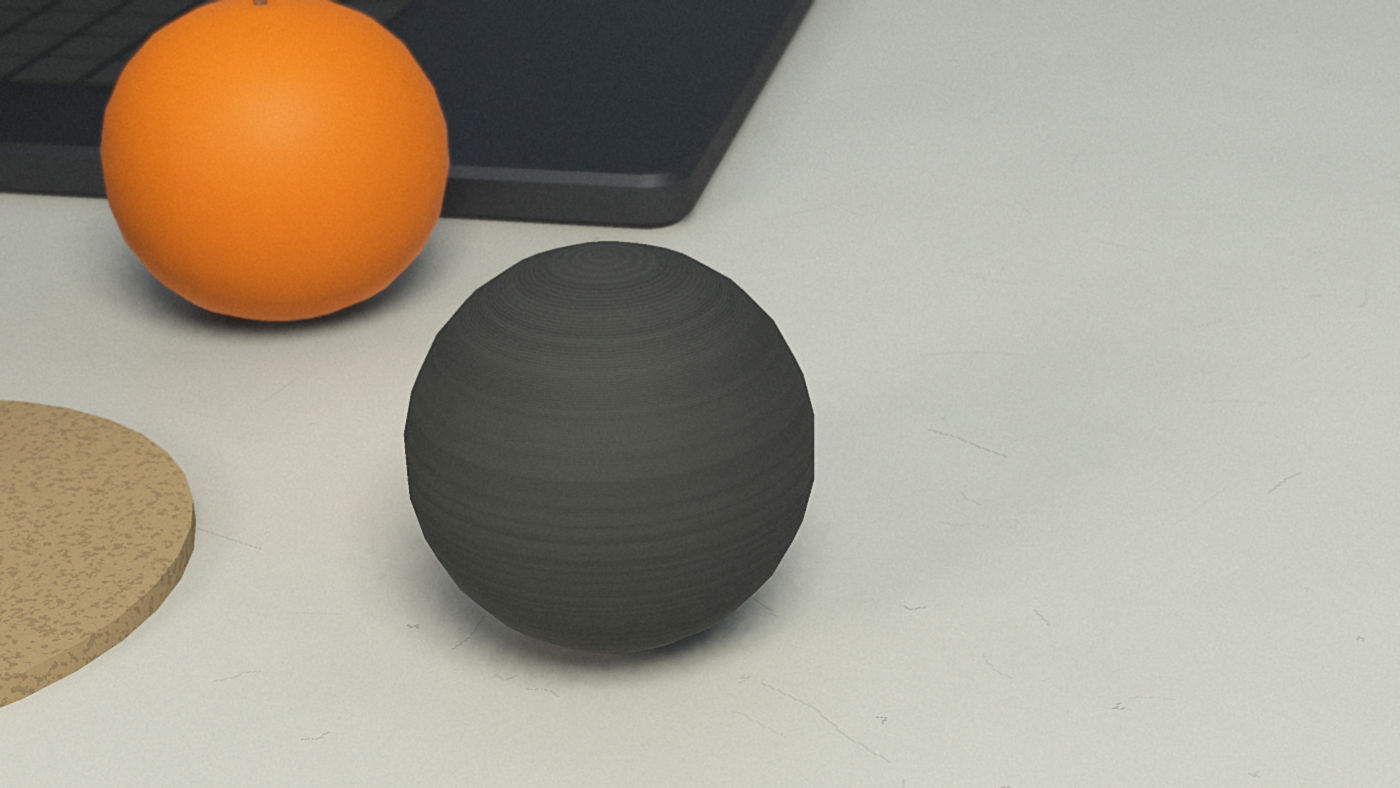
Quick check: how far is the ball at pixel [610, 446] from the spot at pixel [1337, 619], in cm? 11.2
does the ball at pixel [610, 446] exceed 40 cm in distance from the camera
Write 1 for yes and 0 for no. 0
how far is the spot at pixel [349, 13] from the spot at pixel [710, 478] in real life
Give it in cm. 16.3
distance camera the spot at pixel [445, 579]
Give it in cm. 32.8
